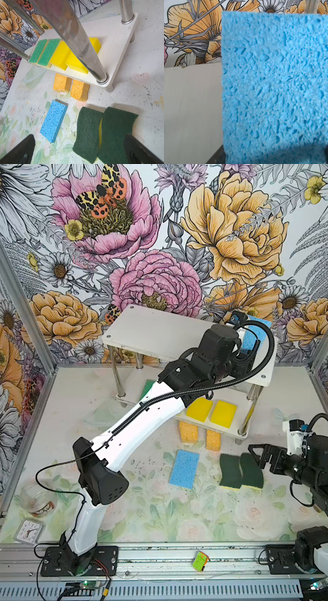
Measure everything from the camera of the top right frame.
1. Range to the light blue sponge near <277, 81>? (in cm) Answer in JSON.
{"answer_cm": 7.4}
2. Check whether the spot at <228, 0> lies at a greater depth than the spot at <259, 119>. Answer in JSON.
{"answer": true}
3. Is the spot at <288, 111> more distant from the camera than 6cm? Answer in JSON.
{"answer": true}
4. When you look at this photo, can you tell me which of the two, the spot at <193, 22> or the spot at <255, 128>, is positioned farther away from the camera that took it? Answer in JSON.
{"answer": "spot at <193, 22>"}
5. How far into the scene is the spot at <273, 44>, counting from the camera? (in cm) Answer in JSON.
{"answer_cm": 7.2}
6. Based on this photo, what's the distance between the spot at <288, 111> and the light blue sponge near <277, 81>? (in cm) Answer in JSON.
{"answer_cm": 1.8}
